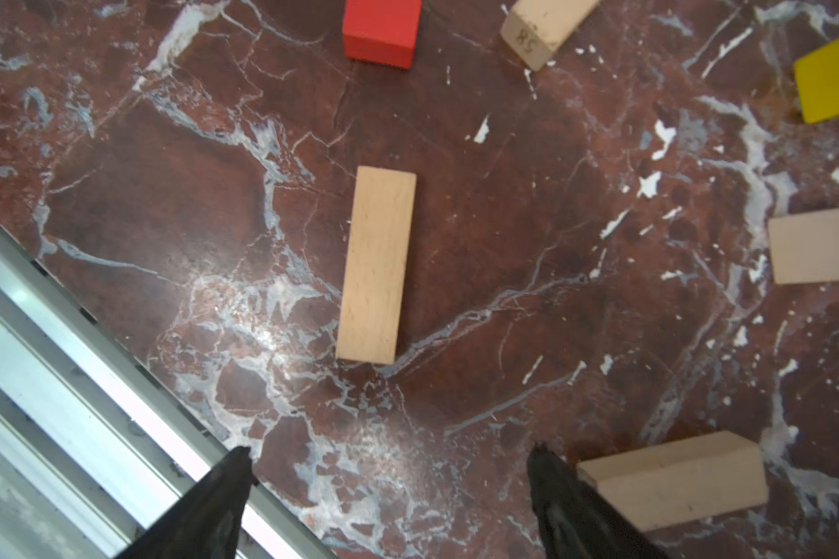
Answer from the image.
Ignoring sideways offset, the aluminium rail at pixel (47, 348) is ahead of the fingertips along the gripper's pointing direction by 5 centimetres.
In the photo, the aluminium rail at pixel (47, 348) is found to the left of the gripper.
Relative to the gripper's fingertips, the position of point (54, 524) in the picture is lower.
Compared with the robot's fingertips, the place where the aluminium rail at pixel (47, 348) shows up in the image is higher.
